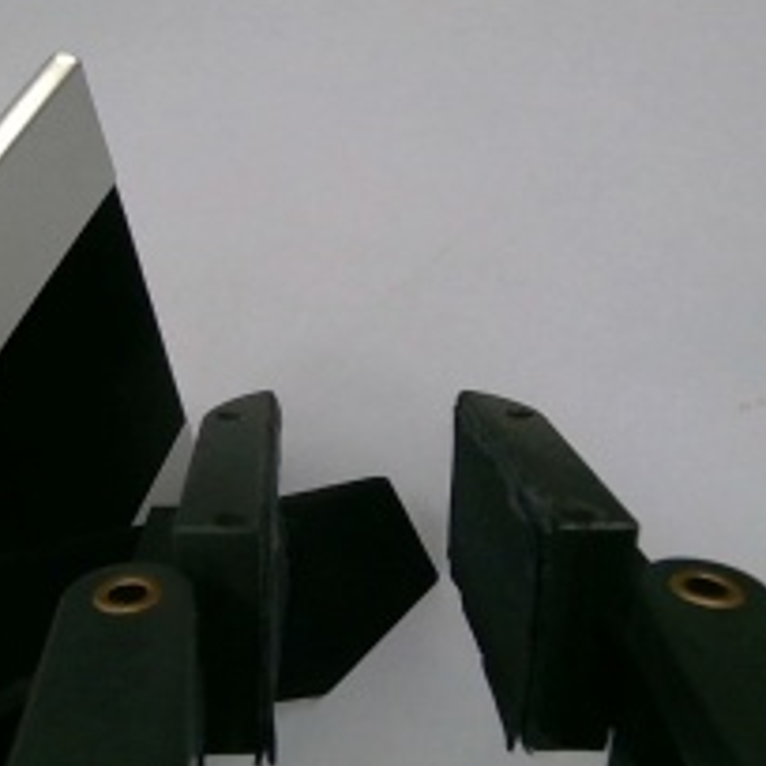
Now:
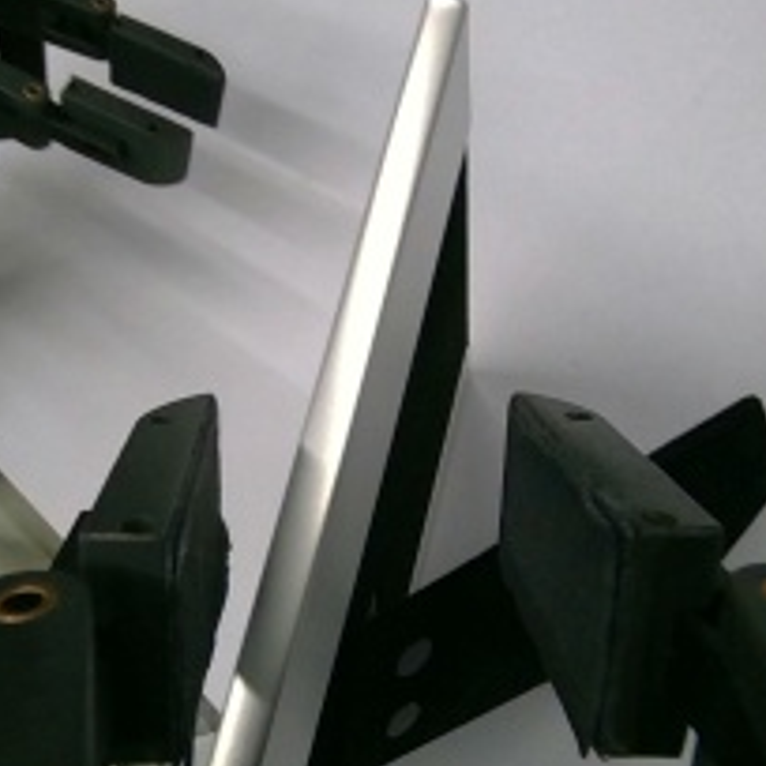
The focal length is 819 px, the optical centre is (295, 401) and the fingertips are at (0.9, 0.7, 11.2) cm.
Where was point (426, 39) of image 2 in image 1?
[43, 79]
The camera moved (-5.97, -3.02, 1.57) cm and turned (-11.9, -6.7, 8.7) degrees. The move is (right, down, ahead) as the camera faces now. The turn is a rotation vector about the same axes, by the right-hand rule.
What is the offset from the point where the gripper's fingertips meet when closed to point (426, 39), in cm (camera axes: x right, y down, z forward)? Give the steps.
Same point in image 1: (43, 79)
Lens distortion: small
Corrected for the turn = (43, 79) rotated by (11.9, 6.7, -8.7) degrees = (62, -82)
Disparity in x = 62 - 426 = -364 px
Pixels from centre = 62 - 295 = -233 px
Depth = (focal length * move right - pixels from centre * move ahead) / disparity = (819 * (-5.97) - (-233) * 1.57) / (-364) = (-4889.43 - (-365.81)) / (-364) = -4523.62 / (-364) = 12.4 cm
Right of the camera = (x - centre x) * depth / focal length = (426 - 295) * 12.4 / 819 = 2.0 cm
Down from the camera = (y - centre y) * depth / focal length = (39 - 401) * 12.4 / 819 = -5.5 cm
Offset = (right, down, depth) - fingertips = (2.0, -5.5, 12.4) - (0.9, 0.7, 11.2) = (1.1, -6.2, 1.2) cm
Is that point where the fingertips would close? no
